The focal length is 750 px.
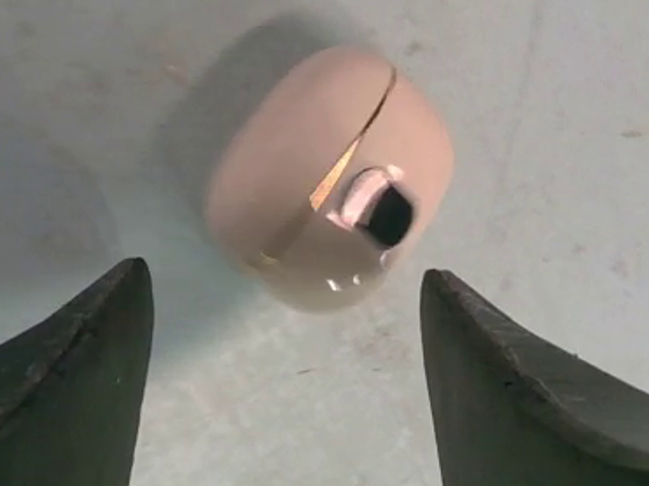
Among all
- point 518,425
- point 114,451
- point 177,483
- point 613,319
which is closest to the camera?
point 518,425

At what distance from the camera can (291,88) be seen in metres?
0.147

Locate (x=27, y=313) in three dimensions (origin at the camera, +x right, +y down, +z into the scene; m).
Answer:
(-0.060, 0.014, 0.149)

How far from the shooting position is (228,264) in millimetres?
167

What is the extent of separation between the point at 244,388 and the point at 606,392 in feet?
0.328

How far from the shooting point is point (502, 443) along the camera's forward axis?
0.318 ft

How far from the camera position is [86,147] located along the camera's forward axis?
148mm

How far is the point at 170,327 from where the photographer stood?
0.164 meters

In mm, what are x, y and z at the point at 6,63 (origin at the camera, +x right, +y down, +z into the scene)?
(-61, -34, 138)

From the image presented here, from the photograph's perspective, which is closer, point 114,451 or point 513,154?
point 114,451

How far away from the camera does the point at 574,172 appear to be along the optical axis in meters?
0.206

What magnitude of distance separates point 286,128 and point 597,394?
3.02 inches

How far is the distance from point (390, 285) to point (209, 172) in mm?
55

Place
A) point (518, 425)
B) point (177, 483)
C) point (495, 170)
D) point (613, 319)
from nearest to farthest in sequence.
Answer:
point (518, 425), point (177, 483), point (495, 170), point (613, 319)

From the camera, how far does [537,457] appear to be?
8.4 centimetres

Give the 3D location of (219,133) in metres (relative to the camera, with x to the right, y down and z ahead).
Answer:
(-0.023, -0.024, 0.160)

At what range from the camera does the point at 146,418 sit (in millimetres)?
165

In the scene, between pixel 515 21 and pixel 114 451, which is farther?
pixel 515 21

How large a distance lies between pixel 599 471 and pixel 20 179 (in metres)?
0.117

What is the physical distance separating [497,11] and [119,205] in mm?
104

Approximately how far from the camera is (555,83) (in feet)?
0.648

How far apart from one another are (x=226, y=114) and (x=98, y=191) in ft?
0.103

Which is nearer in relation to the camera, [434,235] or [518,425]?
[518,425]
